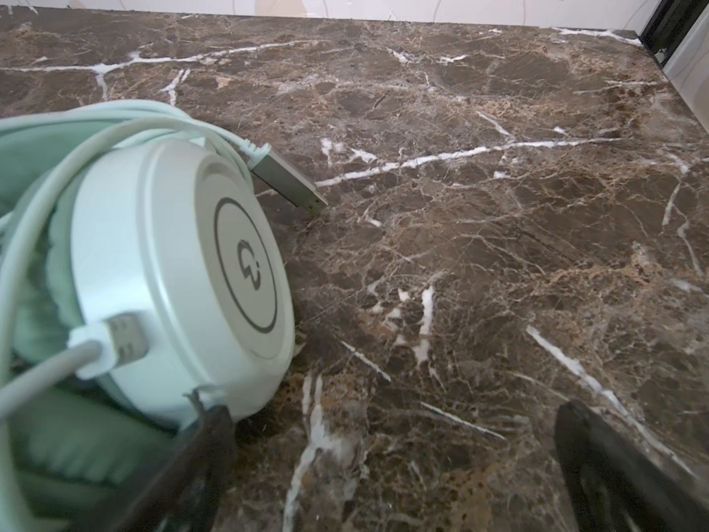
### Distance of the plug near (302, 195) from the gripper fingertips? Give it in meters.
0.140 m.

